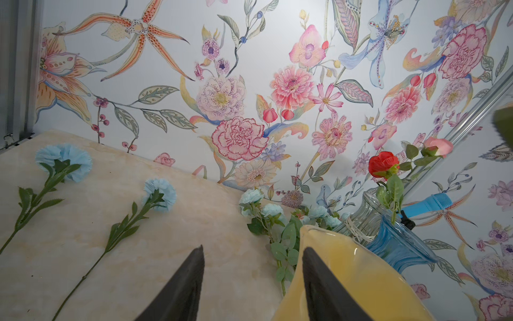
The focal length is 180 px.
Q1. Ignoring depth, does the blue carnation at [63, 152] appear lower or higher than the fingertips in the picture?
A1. higher

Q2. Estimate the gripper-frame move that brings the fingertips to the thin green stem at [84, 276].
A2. 217 mm to the left / 145 mm down / 78 mm forward

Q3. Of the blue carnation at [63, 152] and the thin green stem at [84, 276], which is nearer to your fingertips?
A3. thin green stem

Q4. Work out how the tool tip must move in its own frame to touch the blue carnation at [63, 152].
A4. 318 mm to the left / 41 mm down / 208 mm forward

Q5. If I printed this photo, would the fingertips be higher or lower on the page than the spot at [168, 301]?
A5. higher

